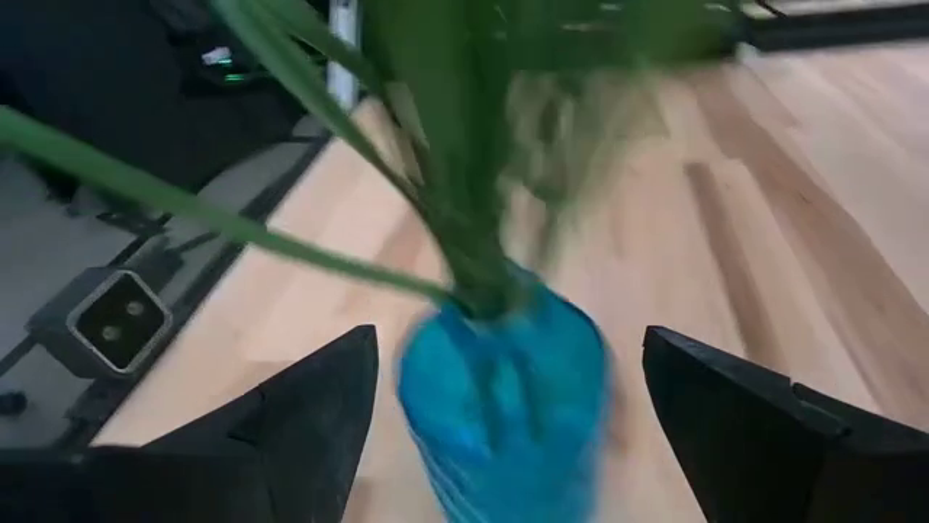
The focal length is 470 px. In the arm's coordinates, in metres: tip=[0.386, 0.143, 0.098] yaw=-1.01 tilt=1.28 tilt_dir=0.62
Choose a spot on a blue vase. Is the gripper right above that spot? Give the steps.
Blue vase: at (504, 379)
Spot straight below the gripper: (518, 341)
Gap right in the image ≈ -0.005 m
Gap up in the image ≈ 0.003 m
Image right, in the arm's axes = (cos(yaw), sin(yaw)) = (cos(-1.01), sin(-1.01)) = (0.532, -0.847)
Image up, in the arm's axes = (-sin(yaw), cos(yaw)) = (0.847, 0.532)
Move = gap right × image right + gap up × image up = -0.005 × (0.532, -0.847) + 0.003 × (0.847, 0.532) = (0.000, 0.006) m
New position = tip + move = (0.386, 0.143) + (0.000, 0.006) = (0.386, 0.149) m
Length of the move = √(0.000² + 0.006²) = 0.006 m
Lined up (within 0.02 m)? 0.006 < 0.02, so yes
